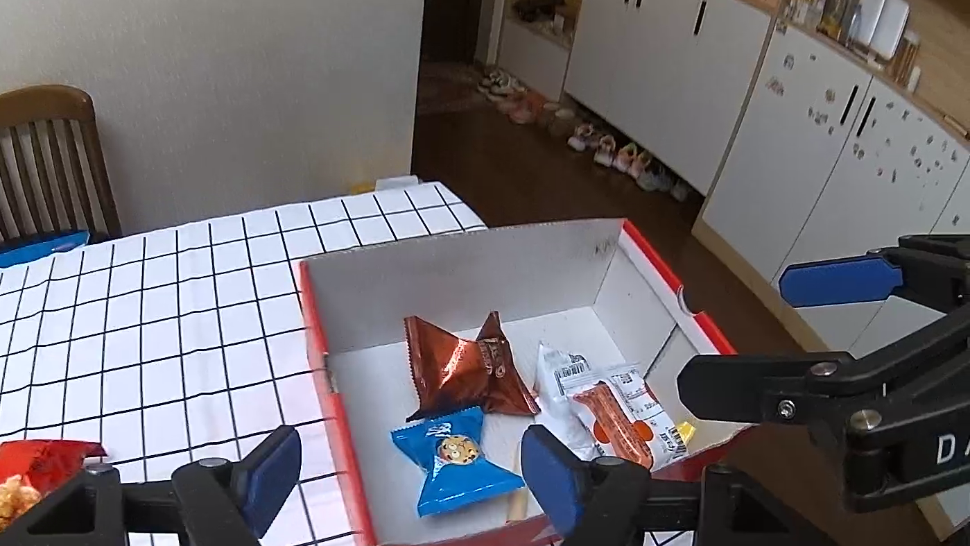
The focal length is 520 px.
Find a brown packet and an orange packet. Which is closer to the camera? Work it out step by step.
Brown packet: pixel (466, 366), depth ≈ 36.9 cm
Orange packet: pixel (622, 425), depth ≈ 32.0 cm
Compare the depths: 32.0 < 36.9
Closer: orange packet
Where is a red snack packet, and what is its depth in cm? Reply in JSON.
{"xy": [26, 474], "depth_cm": 25.9}
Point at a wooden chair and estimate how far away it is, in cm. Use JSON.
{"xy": [26, 161], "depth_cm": 90.3}
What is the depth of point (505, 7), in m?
2.592
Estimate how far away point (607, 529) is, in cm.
7.3
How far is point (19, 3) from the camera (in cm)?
68.5
